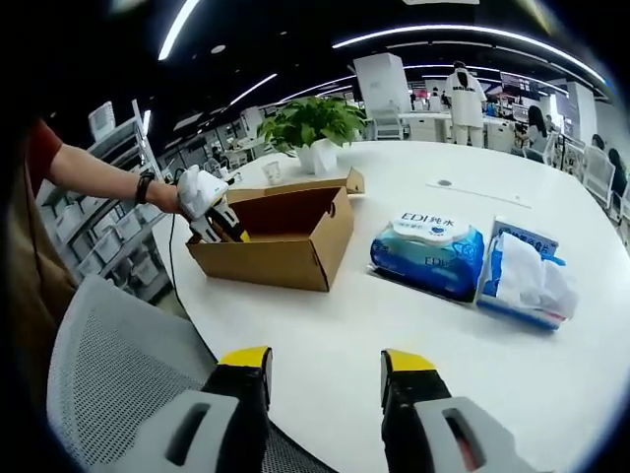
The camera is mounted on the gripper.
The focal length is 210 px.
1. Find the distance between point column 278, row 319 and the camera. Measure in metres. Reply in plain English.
Point column 278, row 319 is at a depth of 0.266 m.
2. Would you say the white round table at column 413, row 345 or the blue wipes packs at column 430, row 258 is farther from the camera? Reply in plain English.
Between the white round table at column 413, row 345 and the blue wipes packs at column 430, row 258, the object deeper in the scene is the blue wipes packs.
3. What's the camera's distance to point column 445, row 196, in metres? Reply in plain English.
In camera coordinates, point column 445, row 196 has a depth of 0.410 m.
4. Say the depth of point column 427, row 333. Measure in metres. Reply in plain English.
Point column 427, row 333 is at a depth of 0.198 m.
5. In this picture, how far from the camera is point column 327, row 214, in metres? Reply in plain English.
Looking through the camera, point column 327, row 214 is about 0.274 m away.
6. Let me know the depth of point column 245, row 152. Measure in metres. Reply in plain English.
Point column 245, row 152 has a depth from the camera of 4.726 m.
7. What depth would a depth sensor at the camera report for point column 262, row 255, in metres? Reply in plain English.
Looking through the camera, point column 262, row 255 is about 0.277 m away.
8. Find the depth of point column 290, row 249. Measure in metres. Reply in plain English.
The range from the camera to point column 290, row 249 is 0.251 m.
